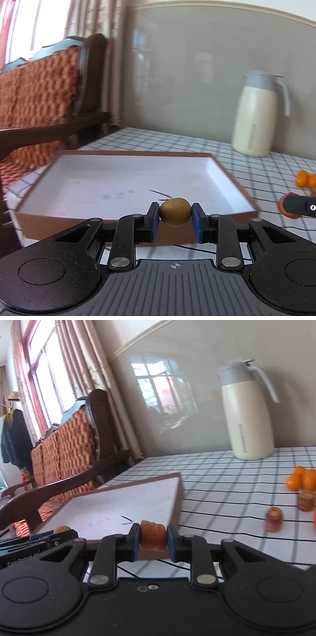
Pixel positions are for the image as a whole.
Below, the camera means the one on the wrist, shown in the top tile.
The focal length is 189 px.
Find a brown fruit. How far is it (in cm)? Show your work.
Position in the image: (175, 212)
Edge pixels: (172, 198), (178, 226)
Size in pixels = sqrt((178 - 172)^2 + (226 - 198)^2) = 29 px
True size: about 2.1 cm
Depth = focal length * true size / size in pixels = 189 * 2.1 / 29 = 13.7 cm
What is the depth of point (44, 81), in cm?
61.4
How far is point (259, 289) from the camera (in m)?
0.044
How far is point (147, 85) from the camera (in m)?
0.720
